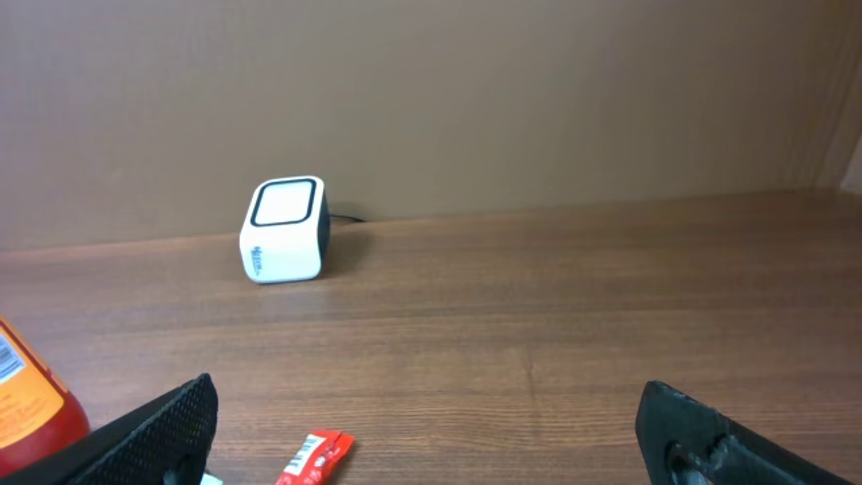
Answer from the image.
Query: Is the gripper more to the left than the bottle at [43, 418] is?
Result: No.
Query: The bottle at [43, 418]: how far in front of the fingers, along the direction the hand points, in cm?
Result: 12.7 cm.
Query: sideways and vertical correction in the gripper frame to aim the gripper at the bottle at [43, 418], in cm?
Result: Left: 24.1 cm; down: 14.2 cm.
